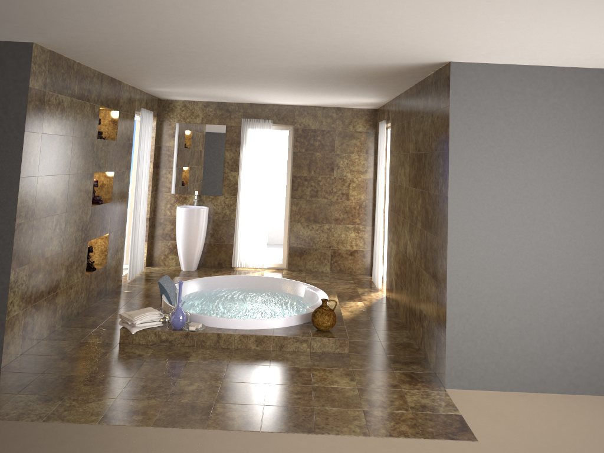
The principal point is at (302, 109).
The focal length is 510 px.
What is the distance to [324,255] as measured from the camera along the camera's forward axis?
766 centimetres

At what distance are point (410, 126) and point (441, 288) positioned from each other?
1.89m

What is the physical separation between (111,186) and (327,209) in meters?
3.22

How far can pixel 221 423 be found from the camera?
318 cm

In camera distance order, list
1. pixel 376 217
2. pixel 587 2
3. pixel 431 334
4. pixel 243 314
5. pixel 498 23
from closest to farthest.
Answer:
pixel 587 2
pixel 498 23
pixel 431 334
pixel 243 314
pixel 376 217

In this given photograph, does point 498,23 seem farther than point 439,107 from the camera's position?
No

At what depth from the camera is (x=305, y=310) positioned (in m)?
5.41

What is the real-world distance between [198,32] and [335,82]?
7.27 ft

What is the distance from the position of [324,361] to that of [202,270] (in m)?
3.57

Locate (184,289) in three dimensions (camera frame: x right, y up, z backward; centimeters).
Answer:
(-134, -204, -579)

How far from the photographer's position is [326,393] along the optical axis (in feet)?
12.0

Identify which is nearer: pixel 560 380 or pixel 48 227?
pixel 560 380

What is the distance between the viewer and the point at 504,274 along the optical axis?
12.9 feet

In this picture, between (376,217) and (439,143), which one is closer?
(439,143)

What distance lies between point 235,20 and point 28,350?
10.8ft

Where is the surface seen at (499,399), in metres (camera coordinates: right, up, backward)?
(1.44, -2.11, -3.71)

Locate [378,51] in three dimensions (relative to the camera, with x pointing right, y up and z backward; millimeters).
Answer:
(577, 436, -3821)

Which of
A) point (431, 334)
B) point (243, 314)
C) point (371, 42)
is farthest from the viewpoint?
point (243, 314)

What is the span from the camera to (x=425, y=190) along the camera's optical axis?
4.69 meters

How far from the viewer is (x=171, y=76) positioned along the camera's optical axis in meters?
5.53

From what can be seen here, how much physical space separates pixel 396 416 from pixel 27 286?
3.02 meters

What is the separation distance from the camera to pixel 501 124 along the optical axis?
159 inches

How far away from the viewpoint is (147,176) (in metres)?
7.19
